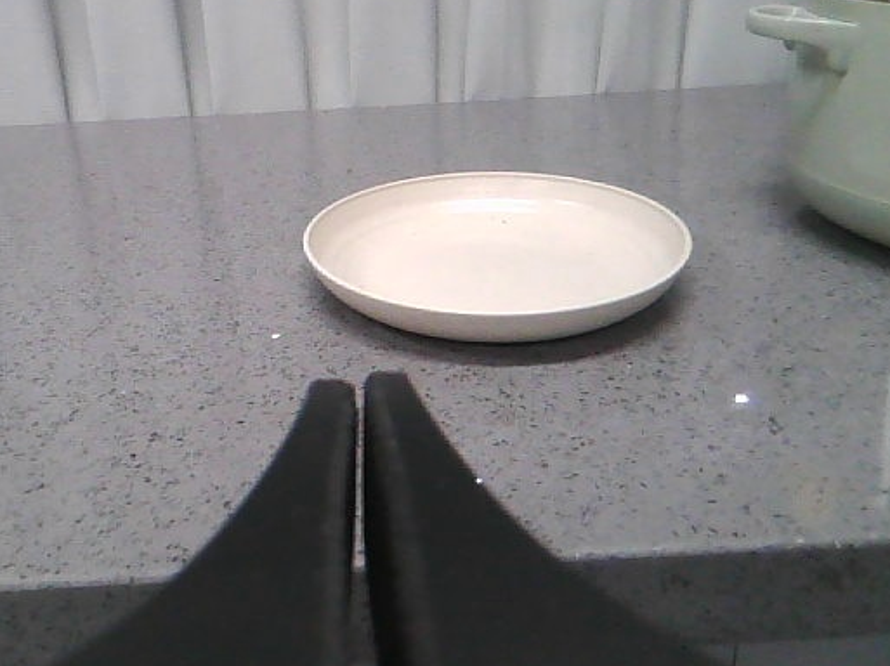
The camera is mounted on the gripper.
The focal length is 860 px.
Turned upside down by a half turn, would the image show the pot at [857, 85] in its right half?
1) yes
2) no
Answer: 2
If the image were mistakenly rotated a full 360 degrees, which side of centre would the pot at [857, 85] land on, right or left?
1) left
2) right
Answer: 2
